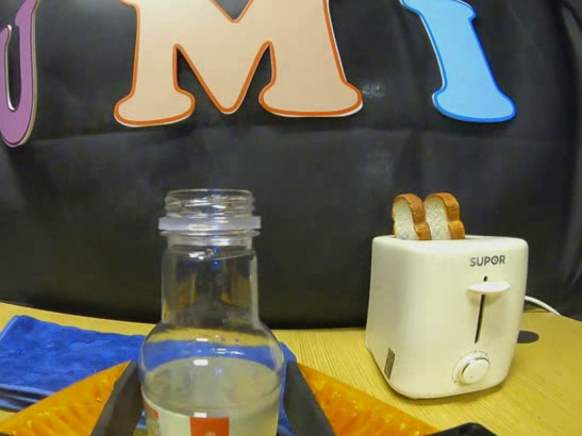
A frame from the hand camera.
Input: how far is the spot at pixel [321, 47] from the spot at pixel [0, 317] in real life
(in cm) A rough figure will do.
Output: 74 centimeters.
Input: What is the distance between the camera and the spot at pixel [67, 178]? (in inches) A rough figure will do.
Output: 18 inches.
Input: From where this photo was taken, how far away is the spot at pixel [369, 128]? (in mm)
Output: 457 millimeters.
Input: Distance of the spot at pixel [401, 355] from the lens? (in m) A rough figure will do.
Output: 0.28 meters.
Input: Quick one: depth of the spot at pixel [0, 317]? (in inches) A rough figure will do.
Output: 16 inches.
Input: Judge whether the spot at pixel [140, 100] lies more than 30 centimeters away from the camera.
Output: Yes.
